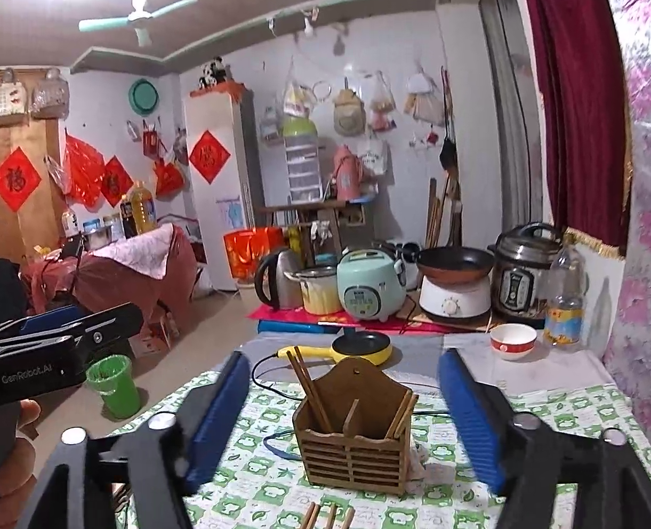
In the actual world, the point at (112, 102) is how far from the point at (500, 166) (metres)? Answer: 3.22 m
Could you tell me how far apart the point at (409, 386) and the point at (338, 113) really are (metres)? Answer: 2.22 m
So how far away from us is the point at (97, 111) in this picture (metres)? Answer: 2.09 m
